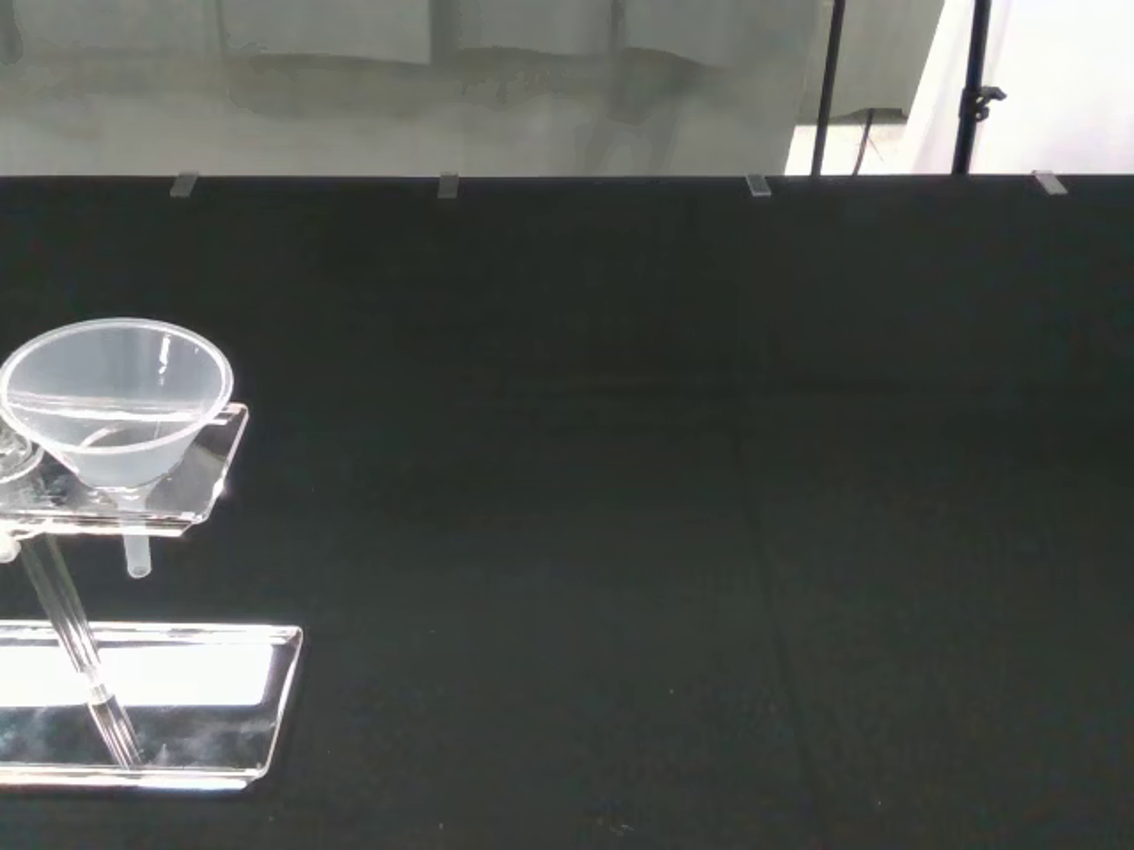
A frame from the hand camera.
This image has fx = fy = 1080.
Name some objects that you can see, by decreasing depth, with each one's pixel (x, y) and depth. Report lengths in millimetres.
- black tripod stand: [977, 98], 1210 mm
- clear acrylic funnel stand: [84, 703], 582 mm
- clear plastic funnel: [119, 402], 489 mm

